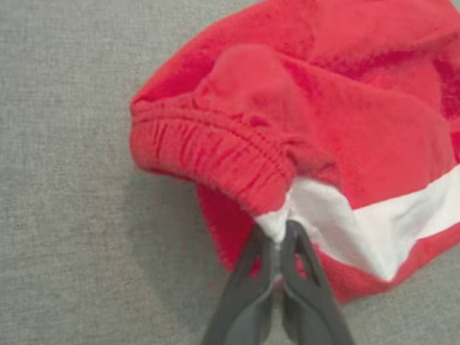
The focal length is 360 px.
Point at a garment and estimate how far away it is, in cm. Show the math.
Pixel: (407, 169)
Opposite edges: (231, 16), (445, 249)
Apparent size = √((445 - 231)² + (249 - 16)²) = 316 px
True size ≈ 17.0 cm
Depth = focal length × true size / apparent size = 360 × 17.0 / 316 = 19.4 cm
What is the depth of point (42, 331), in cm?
12.7
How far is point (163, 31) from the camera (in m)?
0.22
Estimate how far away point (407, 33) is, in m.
0.20
